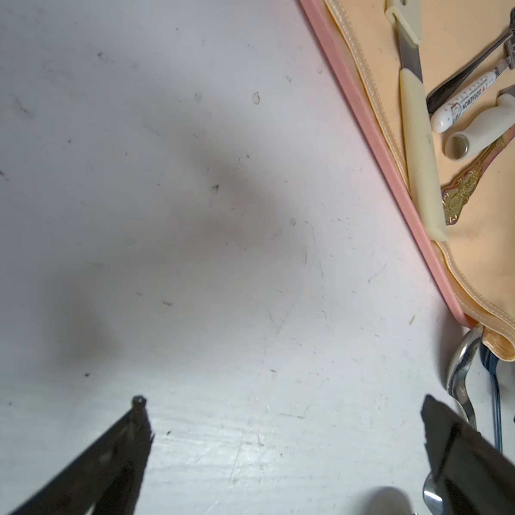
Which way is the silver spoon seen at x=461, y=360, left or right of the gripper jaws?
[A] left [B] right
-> B
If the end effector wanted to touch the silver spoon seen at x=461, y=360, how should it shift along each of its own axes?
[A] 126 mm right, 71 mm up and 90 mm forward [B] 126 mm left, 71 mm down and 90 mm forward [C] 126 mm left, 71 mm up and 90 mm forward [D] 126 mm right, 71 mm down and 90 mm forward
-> D
